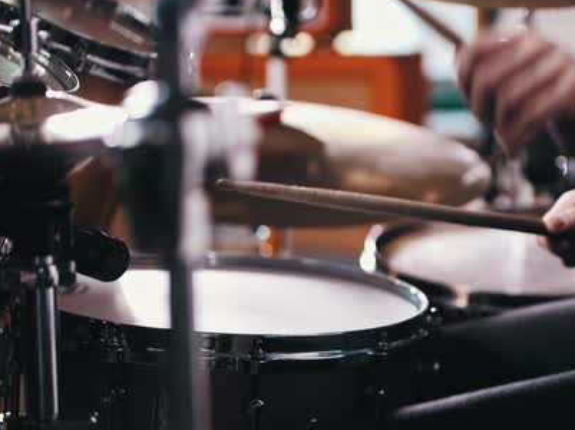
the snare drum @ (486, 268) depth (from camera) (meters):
1.7
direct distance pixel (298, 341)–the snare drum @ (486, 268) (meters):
0.6
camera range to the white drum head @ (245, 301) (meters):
1.3
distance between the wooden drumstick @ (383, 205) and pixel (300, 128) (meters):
0.4
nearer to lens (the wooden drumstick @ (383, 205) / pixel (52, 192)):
pixel (52, 192)
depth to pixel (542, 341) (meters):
1.4
